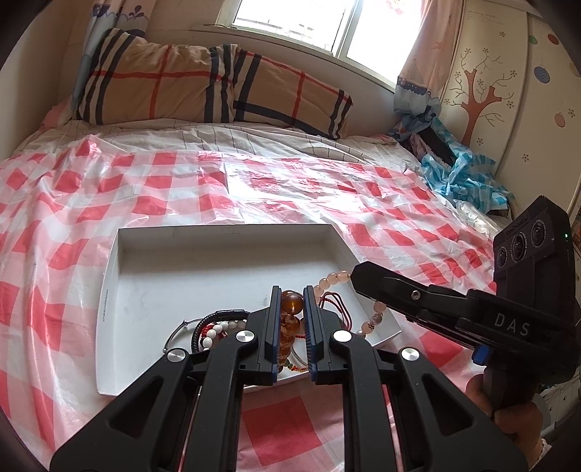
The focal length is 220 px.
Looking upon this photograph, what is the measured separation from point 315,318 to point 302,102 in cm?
94.6

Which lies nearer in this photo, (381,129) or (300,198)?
(300,198)

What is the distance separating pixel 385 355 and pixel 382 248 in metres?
0.312

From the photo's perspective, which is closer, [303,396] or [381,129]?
[303,396]

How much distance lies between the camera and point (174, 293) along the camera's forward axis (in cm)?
20.8

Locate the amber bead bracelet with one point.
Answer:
[292,304]

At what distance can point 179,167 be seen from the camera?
0.446 m

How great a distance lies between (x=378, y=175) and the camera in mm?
697

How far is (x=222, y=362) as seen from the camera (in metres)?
0.065

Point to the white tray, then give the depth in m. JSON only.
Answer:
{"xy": [108, 290], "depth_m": 0.160}

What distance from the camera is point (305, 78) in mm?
808

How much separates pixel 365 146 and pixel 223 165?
0.767 meters

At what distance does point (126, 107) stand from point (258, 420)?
0.884 meters

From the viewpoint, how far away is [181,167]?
0.448 meters

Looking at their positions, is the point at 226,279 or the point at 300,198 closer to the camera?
the point at 226,279

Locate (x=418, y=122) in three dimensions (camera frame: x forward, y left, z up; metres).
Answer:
(1.119, -0.825, 0.728)

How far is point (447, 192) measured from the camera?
81.3cm

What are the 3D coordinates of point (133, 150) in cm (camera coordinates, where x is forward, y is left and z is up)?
(45.9, 41.5, 23.1)

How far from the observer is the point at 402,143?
1179 millimetres
